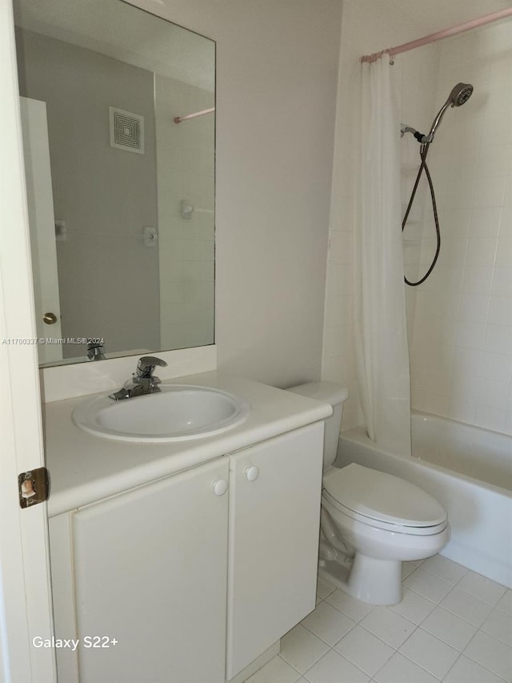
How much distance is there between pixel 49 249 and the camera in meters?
1.21

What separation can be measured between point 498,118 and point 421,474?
175 centimetres

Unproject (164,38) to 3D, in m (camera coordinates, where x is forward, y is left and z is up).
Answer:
(1.33, 0.27, 0.91)

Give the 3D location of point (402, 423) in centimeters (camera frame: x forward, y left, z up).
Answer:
(206, -68, -38)

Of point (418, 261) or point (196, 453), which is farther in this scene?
point (418, 261)

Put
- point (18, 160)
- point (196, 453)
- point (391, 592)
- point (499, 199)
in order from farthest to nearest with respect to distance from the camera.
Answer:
point (499, 199) → point (391, 592) → point (196, 453) → point (18, 160)

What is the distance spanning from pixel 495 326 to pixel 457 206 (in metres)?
0.67

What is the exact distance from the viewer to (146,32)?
1294mm

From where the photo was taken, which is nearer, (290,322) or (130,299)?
(130,299)

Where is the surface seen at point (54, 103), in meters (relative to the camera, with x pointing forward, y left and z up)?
(1.18, 0.53, 0.63)

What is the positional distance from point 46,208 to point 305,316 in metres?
1.11

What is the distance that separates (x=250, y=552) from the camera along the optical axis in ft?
3.77

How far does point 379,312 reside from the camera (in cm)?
193

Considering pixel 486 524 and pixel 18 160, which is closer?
pixel 18 160

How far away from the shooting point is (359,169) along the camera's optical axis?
1879 mm

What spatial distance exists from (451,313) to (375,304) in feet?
2.48

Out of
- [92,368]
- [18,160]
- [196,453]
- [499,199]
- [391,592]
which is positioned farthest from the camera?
[499,199]

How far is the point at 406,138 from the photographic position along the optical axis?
2.23 m

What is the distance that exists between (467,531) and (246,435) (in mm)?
1292

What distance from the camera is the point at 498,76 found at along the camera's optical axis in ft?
7.06

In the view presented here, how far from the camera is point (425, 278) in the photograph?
2342 mm

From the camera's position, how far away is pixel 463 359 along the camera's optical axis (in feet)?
7.95

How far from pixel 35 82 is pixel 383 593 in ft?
6.50
